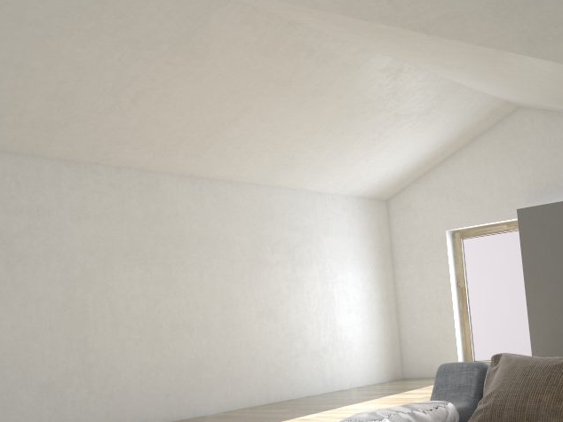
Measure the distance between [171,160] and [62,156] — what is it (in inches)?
49.9

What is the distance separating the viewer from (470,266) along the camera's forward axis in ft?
37.6

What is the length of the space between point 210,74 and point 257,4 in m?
1.04

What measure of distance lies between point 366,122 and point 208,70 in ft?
8.95

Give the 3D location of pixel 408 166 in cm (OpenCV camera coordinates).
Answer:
(182, -64, 1135)

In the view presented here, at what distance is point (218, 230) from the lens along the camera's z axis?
31.1 feet

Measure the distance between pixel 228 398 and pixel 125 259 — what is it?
2106mm

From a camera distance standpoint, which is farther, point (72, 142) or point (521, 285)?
point (521, 285)

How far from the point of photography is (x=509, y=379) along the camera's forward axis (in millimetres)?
2692

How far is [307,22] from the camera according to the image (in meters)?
7.25

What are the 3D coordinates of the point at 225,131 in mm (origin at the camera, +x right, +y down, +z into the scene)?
(-607, -853, 8679)

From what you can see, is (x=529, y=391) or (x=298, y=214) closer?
(x=529, y=391)

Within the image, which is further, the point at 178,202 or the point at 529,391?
the point at 178,202

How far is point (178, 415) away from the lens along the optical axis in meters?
8.56

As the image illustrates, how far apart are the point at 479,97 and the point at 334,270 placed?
3.04 metres

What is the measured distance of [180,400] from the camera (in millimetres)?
8618

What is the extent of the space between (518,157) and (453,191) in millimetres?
1096

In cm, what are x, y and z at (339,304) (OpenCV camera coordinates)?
(82, 132, 1098)

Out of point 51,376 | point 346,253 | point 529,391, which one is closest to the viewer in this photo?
point 529,391

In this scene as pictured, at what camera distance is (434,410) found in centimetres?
270

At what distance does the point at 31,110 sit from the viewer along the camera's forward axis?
23.5 ft

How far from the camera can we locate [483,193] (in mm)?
11163

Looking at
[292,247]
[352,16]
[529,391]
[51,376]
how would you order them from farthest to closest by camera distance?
[292,247] > [51,376] > [352,16] > [529,391]
